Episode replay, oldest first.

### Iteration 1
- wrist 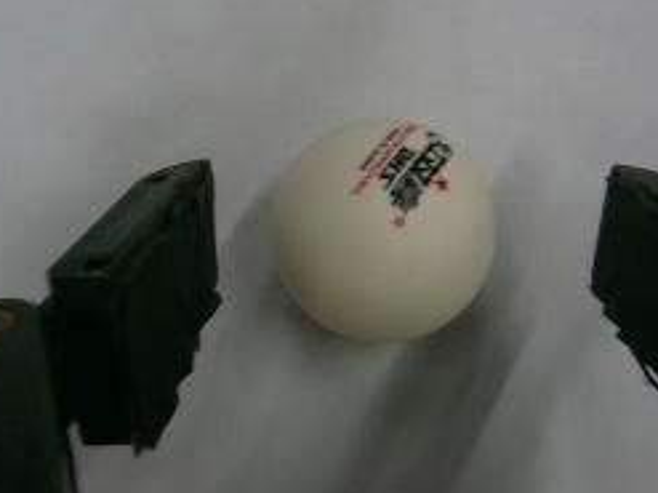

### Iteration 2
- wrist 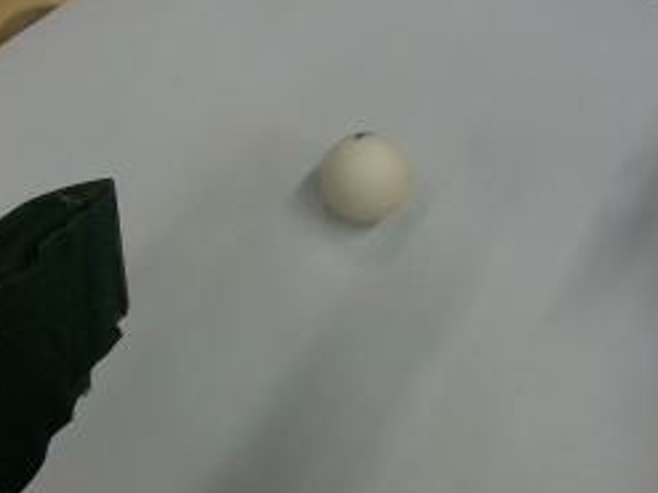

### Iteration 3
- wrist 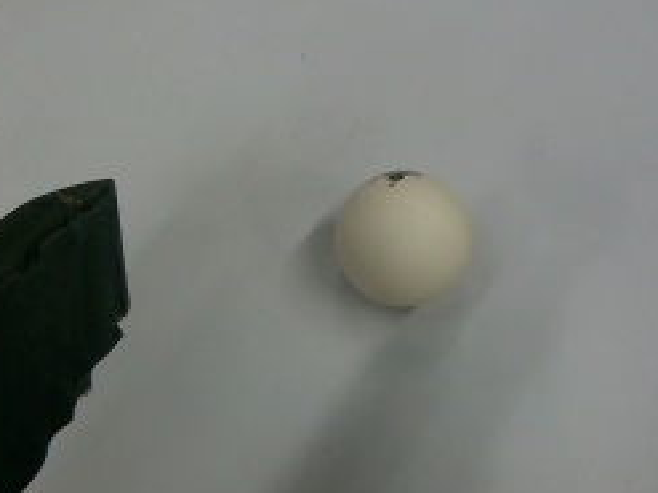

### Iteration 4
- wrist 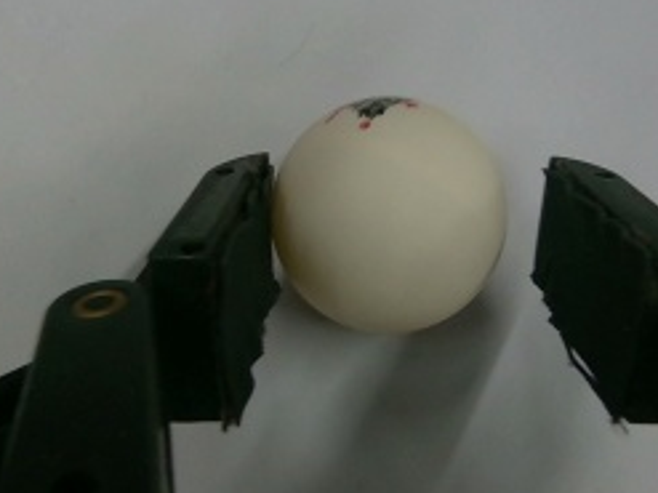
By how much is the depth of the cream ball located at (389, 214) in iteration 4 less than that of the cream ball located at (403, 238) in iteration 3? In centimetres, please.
7.4cm.
